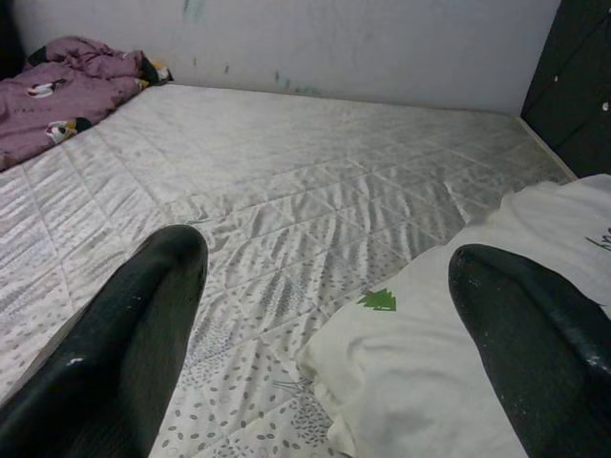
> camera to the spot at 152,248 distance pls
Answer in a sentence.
The camera is 3.3 inches from the spot at 152,248.
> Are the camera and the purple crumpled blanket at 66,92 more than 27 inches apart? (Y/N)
Y
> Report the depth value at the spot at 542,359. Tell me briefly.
Roughly 2.7 inches.
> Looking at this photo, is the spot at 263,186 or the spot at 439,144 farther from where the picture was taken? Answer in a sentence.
That would be the spot at 439,144.
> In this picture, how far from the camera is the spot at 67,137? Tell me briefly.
Somewhere near 39.7 inches.
